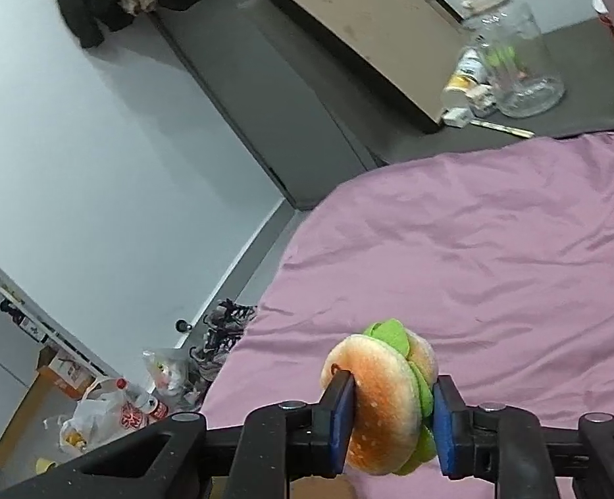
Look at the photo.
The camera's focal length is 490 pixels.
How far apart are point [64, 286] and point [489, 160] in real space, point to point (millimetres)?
1215 mm
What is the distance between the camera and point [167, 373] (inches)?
54.1 in
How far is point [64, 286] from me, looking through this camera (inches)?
51.9 in
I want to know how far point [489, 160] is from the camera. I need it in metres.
0.583 m
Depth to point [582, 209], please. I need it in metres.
0.437 m
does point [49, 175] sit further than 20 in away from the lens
yes
